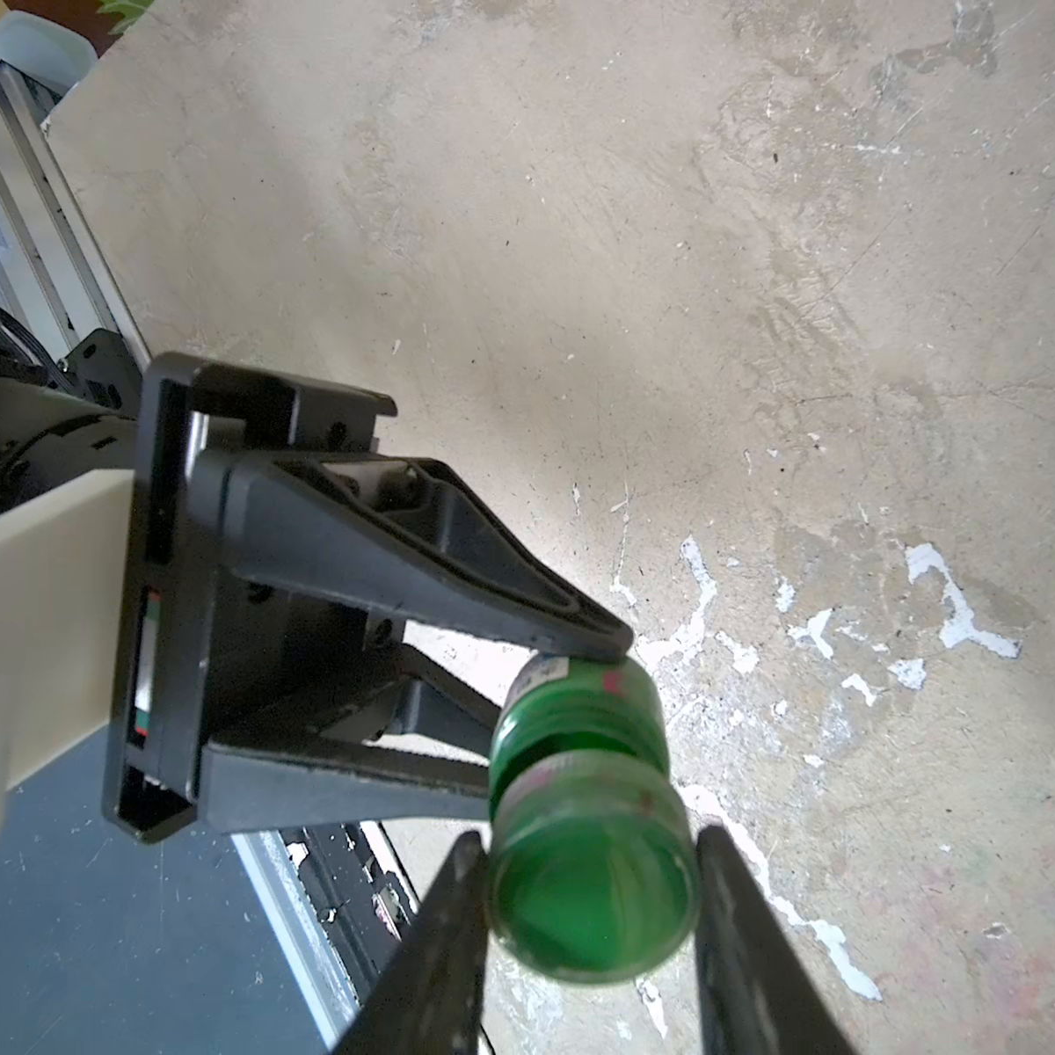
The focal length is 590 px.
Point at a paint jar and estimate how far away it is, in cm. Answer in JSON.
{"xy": [590, 859], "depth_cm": 8.4}
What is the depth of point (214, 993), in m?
0.358
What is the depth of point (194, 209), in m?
0.376
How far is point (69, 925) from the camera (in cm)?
38.3
